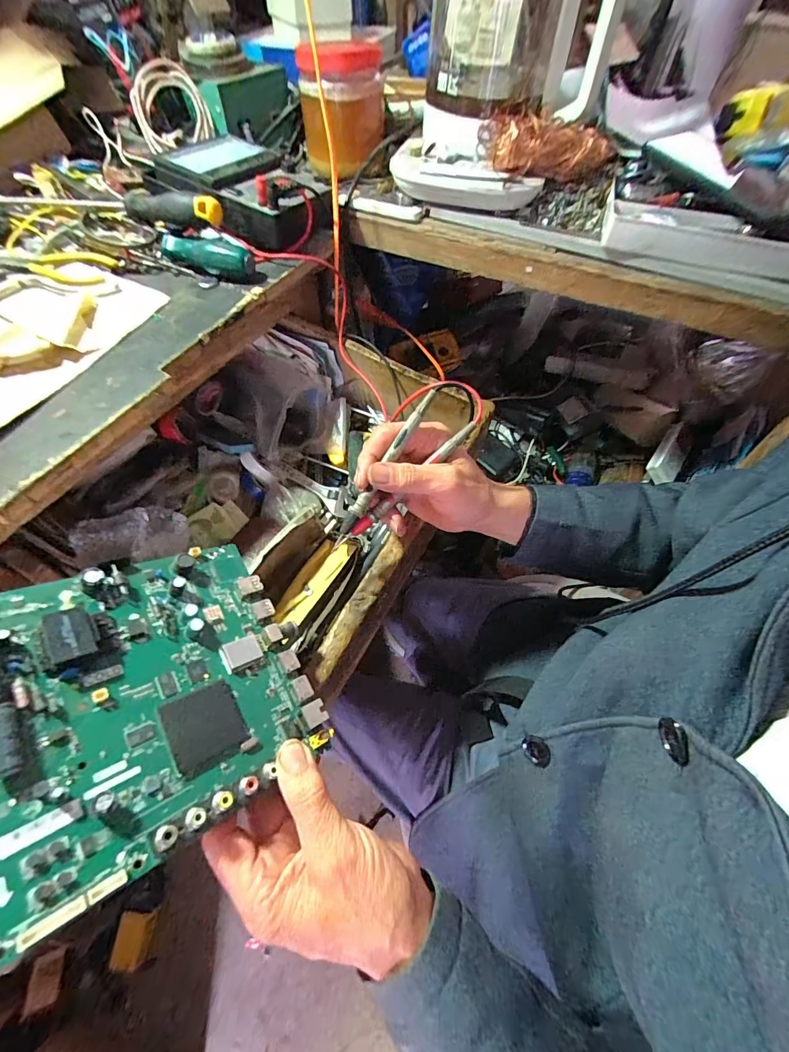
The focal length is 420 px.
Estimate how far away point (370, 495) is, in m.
0.331
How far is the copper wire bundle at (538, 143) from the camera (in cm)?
44.3
